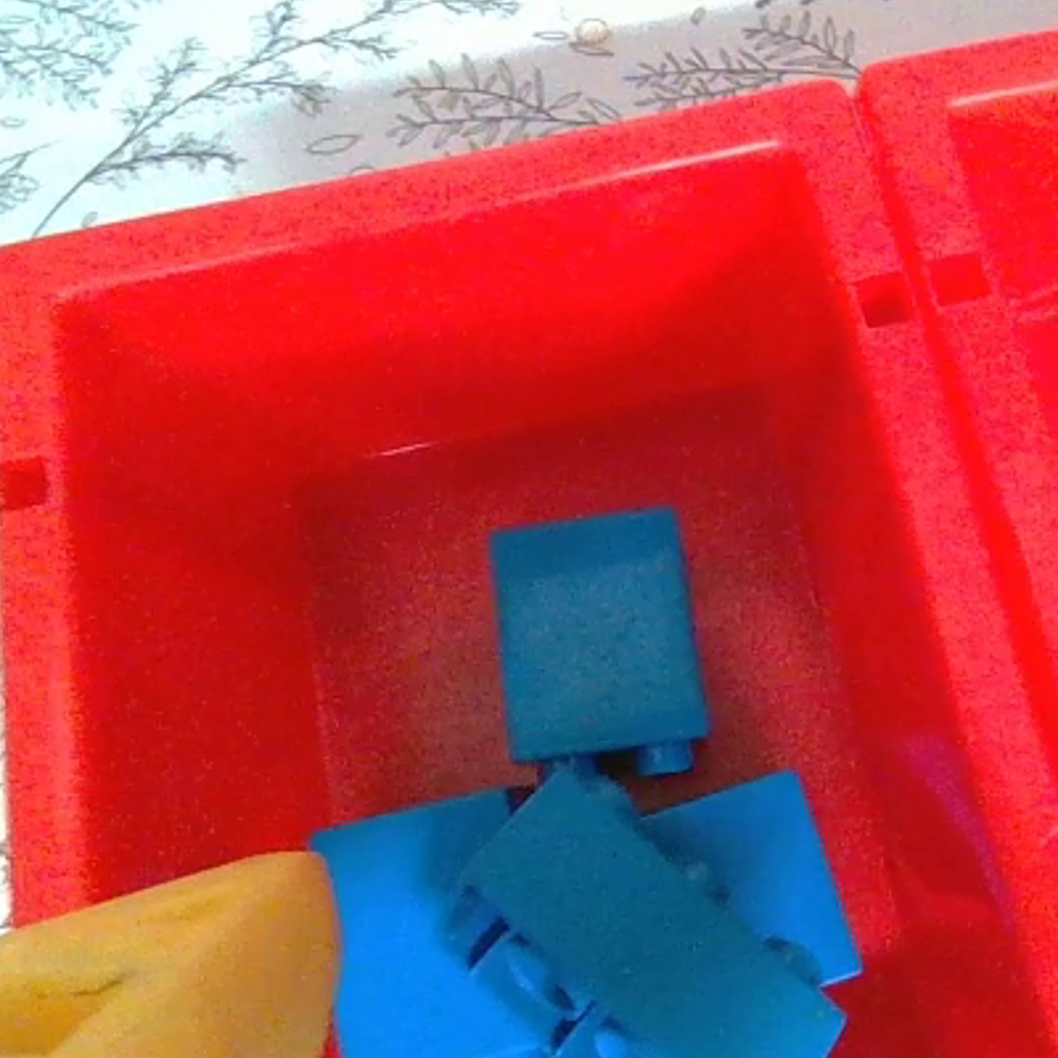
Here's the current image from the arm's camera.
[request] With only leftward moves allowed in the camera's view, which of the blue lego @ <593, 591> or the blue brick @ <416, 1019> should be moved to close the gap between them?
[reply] The blue lego.
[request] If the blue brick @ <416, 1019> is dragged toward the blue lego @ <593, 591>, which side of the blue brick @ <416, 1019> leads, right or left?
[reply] Right.
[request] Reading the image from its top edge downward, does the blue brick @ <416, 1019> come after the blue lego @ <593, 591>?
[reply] Yes.
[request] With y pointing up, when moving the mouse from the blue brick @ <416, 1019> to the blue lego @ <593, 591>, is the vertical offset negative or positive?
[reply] Positive.
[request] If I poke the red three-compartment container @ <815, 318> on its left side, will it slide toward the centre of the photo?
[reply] No.
